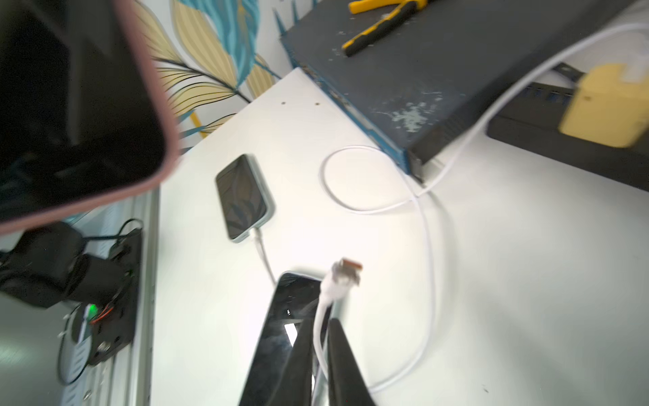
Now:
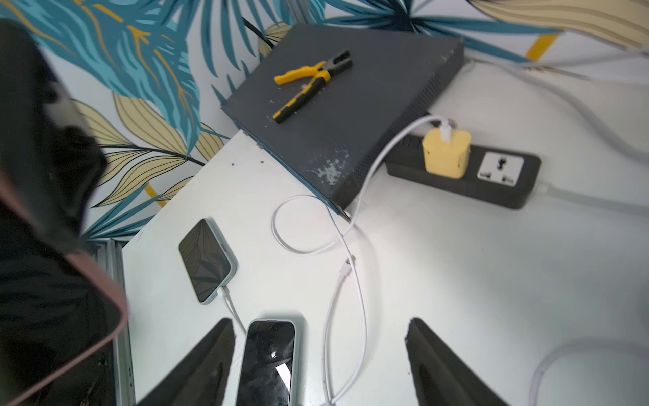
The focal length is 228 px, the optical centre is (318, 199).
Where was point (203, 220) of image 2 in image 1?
[243, 156]
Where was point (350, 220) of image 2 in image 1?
[423, 184]
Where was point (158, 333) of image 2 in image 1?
[184, 259]
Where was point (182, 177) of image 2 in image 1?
[227, 112]
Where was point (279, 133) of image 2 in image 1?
[347, 68]
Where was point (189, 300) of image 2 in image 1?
[219, 234]
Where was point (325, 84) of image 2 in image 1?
[416, 13]
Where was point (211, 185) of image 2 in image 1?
[256, 122]
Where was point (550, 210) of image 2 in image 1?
out of view
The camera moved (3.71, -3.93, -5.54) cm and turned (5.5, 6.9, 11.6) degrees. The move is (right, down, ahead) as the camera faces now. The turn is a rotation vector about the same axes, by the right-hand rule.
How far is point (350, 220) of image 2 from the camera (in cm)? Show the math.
In image 1: (423, 184)
Lens distortion: small
Without the rotation = (423, 184) rotated by (-5.5, -6.9, -11.6) degrees = (388, 189)
Parallax in x = 388 − 350 = 38 px
Pixels from centre = 388 − 318 = 70 px
Depth = (focal length × move right − pixels from centre × move ahead) / parallax = (228 × 3.71 − 70 × (-5.54)) / 38 = (845.88 − (-387.8)) / 38 = 1233.68 / 38 = 32.5 cm
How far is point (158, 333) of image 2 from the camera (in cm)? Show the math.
In image 1: (184, 259)
Lens distortion: small, but non-square pixels can throw off triangulation
Depth by eye ≈ 36.9 cm
